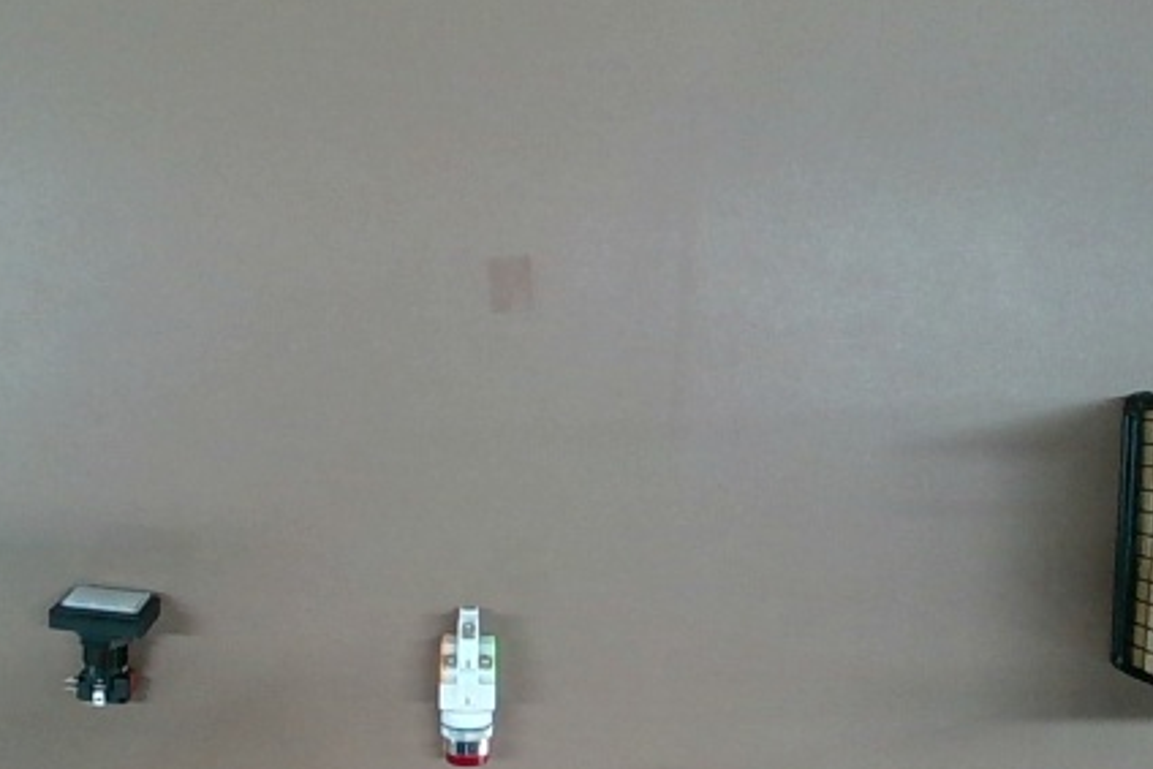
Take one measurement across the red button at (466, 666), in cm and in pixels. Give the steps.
Physical size ≈ 8.4 cm
Opposite edges: (466, 607), (466, 764)
Size in pixels = 764 − 607 = 157 px
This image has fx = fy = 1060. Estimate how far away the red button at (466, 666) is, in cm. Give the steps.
Distance from the camera = focal length × physical size / size in pixels = 1060 × 8.4 / 157 = 56.7 cm
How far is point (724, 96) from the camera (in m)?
0.569
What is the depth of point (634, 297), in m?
0.577
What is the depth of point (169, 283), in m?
0.572
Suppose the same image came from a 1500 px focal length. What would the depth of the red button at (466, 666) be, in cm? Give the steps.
Distance from the camera = focal length × physical size / size in pixels = 1500 × 8.4 / 157 = 80.3 cm
